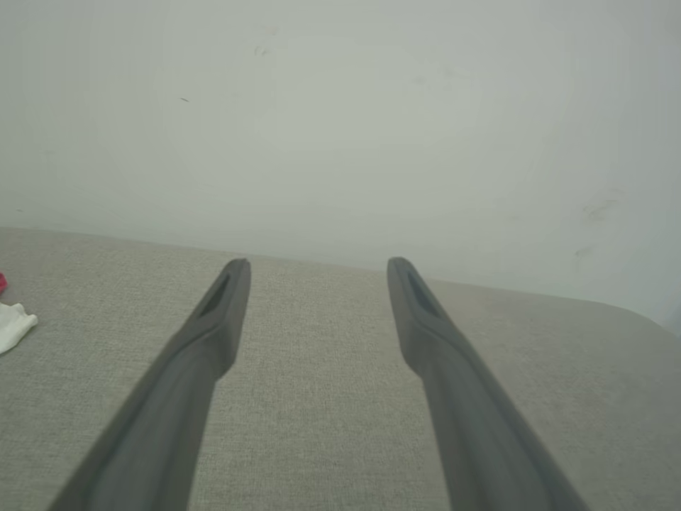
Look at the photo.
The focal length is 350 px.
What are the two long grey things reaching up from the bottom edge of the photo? They are the two fingers of the gripper.
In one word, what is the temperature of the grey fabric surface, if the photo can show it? Unknown
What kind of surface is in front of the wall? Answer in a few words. A grey, fabric-like surface
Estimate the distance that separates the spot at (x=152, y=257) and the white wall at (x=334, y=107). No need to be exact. 0.36 m.
